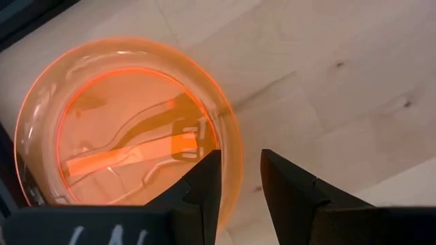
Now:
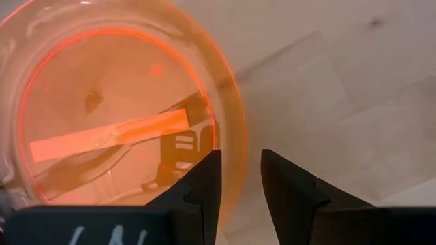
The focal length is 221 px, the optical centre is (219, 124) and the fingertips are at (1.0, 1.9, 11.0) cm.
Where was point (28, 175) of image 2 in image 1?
[65, 185]
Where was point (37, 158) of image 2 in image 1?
[72, 173]
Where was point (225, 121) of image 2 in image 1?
[226, 141]
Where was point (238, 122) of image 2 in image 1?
[236, 141]
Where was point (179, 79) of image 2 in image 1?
[188, 108]
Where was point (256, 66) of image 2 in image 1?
[249, 97]
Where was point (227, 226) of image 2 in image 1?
[230, 223]
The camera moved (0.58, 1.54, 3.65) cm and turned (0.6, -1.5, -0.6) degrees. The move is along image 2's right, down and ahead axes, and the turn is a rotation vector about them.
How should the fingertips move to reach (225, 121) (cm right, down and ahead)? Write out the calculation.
In image 1: (226, 141)
Lens distortion: small
With the camera's turn undone = (226, 141) rotated by (-0.6, 1.5, 0.6) degrees = (232, 143)
Parallax in y = 143 - 121 = 22 px
Pixels from centre = 143 - 124 = 19 px
Depth = (focal length * move down - pixels from centre * move ahead) / parallax = (221 * 1.54 - 19 * 3.65) / 22 = (340.34 - 69.35) / 22 = 270.99 / 22 = 12.3 cm
Right of the camera = (x - centre x) * depth / focal length = (225 - 219) * 12.3 / 221 = 0.3 cm
Down from the camera = (y - centre y) * depth / focal length = (121 - 124) * 12.3 / 221 = -0.2 cm
Offset = (right, down, depth) - fingertips = (0.3, -0.2, 12.3) - (1.0, 1.9, 11.0) = (-0.7, -2.1, 1.3) cm
If I closed now, would that point be between the fingertips? no
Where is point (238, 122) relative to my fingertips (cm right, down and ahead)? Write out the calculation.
In image 1: (236, 141)
Lens distortion: small
With the camera's turn undone = (236, 141) rotated by (-0.6, 1.5, 0.6) degrees = (242, 144)
Parallax in y = 144 - 122 = 22 px
Pixels from centre = 144 - 124 = 20 px
Depth = (focal length * move down - pixels from centre * move ahead) / parallax = (221 * 1.54 - 20 * 3.65) / 22 = (340.34 - 73) / 22 = 267.34 / 22 = 12.2 cm
Right of the camera = (x - centre x) * depth / focal length = (238 - 219) * 12.2 / 221 = 1.0 cm
Down from the camera = (y - centre y) * depth / focal length = (122 - 124) * 12.2 / 221 = -0.1 cm
Offset = (right, down, depth) - fingertips = (1.0, -0.1, 12.2) - (1.0, 1.9, 11.0) = (0.0, -2.0, 1.2) cm
If I closed now, would that point be between the fingertips? no
